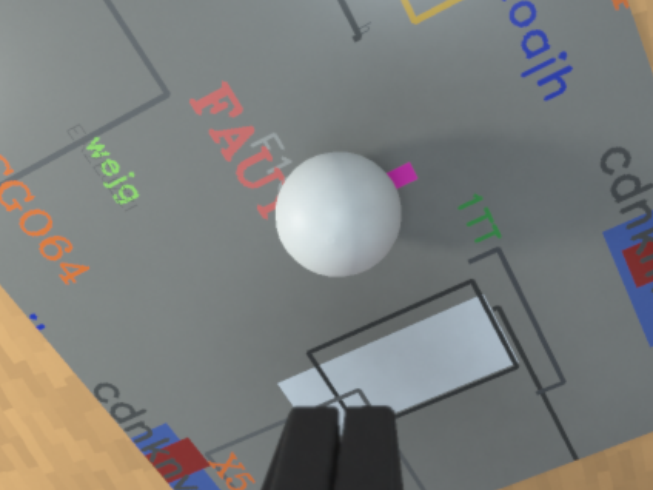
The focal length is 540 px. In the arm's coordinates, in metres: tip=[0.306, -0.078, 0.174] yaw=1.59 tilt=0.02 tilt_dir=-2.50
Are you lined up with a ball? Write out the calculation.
Ball: pixel (338, 214)
Going straight down, the gripper lands at: (377, 203)
Gap right in the image ≈ -0.019 m
Gap up in the image ≈ -0.002 m
Image right, in the arm's axes = (cos(yaw), sin(yaw)) = (cos(1.59), sin(1.59)) = (-0.019, 1.000)
Image up, in the arm's axes = (-sin(yaw), cos(yaw)) = (-1.000, -0.019)
Move = gap right · image right + gap up · image up = -0.019 · (-0.019, 1.000) + (-0.002) · (-1.000, -0.019) = (0.002, -0.019) m
Goal = tip + move = (0.306, -0.078) + (0.002, -0.019) = (0.308, -0.097) m
Distance to move = √(0.002² + (-0.019)²) = 0.019 m
Lined up (within 0.02 m)? 0.019 < 0.02, so yes
